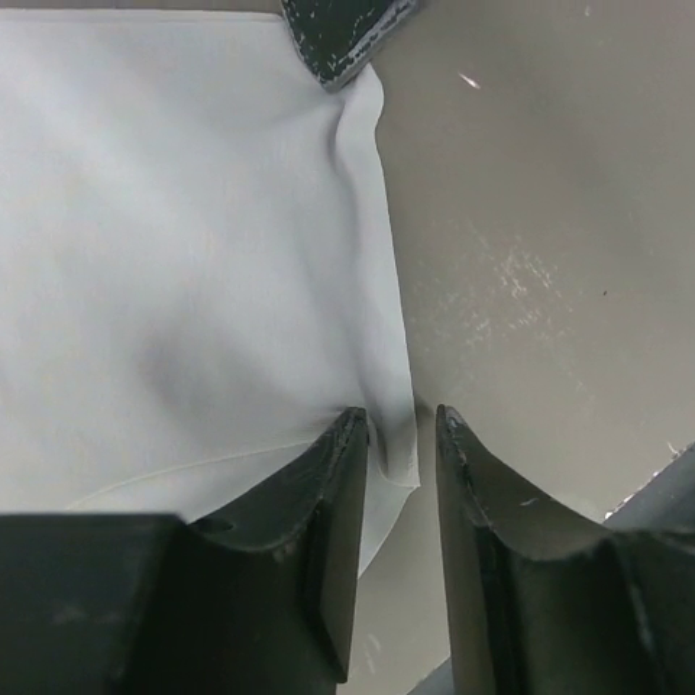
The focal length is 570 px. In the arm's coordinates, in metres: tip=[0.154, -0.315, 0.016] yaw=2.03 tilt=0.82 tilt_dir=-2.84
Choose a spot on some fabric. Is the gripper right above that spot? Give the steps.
Fabric: at (161, 278)
Where the gripper would land: (396, 418)
Error right in the picture ≈ -0.061 m
Error up in the picture ≈ 0.038 m
Picture right, in the arm's axes = (cos(yaw), sin(yaw)) = (cos(2.03), sin(2.03)) = (-0.443, 0.896)
Picture up, in the arm's axes = (-sin(yaw), cos(yaw)) = (-0.896, -0.443)
Move = error right × picture right + error up × picture up = -0.061 × (-0.443, 0.896) + 0.038 × (-0.896, -0.443) = (-0.007, -0.071) m
Goal = tip + move = (0.154, -0.315) + (-0.007, -0.071) = (0.147, -0.386) m
Length of the move = √((-0.007)² + (-0.071)²) = 0.071 m
Lined up (within 0.02 m)? 0.071 ≥ 0.02, so no
